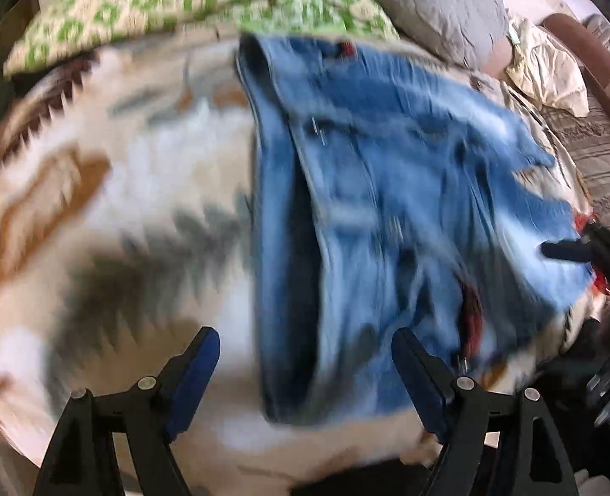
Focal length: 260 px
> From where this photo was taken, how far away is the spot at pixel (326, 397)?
11.5 centimeters
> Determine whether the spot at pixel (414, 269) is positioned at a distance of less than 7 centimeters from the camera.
No
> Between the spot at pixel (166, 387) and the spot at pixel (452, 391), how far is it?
9.0 centimeters
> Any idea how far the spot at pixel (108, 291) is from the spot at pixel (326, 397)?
12.8 centimeters
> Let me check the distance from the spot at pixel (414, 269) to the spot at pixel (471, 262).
6.1 centimeters
